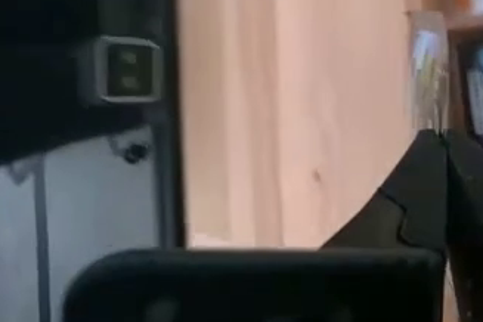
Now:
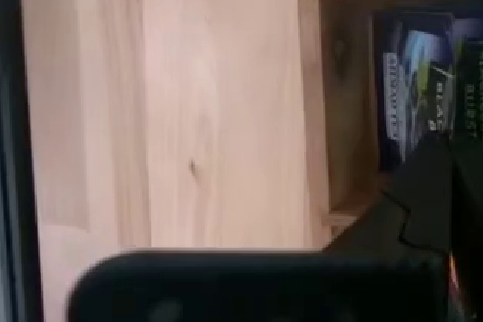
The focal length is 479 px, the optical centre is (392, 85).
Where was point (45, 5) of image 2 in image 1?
[199, 64]
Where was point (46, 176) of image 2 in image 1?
[197, 196]
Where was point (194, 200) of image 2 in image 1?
[319, 201]
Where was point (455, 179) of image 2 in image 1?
on the gripper
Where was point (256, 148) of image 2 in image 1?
[368, 154]
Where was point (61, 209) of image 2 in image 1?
[209, 222]
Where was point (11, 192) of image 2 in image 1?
[169, 212]
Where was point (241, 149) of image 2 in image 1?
[356, 156]
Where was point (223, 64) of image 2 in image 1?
[340, 93]
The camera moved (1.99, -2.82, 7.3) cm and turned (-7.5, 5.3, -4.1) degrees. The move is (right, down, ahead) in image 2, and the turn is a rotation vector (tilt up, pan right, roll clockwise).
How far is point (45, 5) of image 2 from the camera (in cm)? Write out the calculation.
In image 1: (199, 64)
Lens distortion: too large to triangulate
Depth by eye ≈ 26.2 cm
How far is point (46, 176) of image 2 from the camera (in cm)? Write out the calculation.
In image 1: (197, 196)
Lens distortion: small
Without the rotation = (197, 196) rotated by (7.5, -5.3, 4.1) degrees = (142, 119)
Disparity in x = 142 − 46 = 96 px
Pixels from centre = 142 − 392 = -250 px
Depth = (focal length × move right − pixels from centre × move ahead) ÷ disparity = (479 × 1.99 − (-250) × 7.3) ÷ 96 = (953.21 − (-1825)) ÷ 96 = 2778.21 ÷ 96 = 28.9 cm
